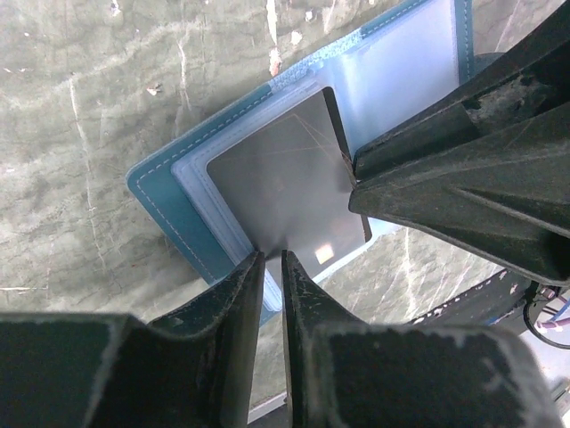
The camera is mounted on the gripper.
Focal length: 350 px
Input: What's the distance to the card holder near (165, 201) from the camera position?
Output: 4.9 in
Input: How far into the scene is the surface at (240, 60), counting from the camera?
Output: 4.7 in
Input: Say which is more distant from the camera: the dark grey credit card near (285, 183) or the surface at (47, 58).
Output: the dark grey credit card near (285, 183)
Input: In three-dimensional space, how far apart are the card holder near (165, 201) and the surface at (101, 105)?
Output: 1.4 in
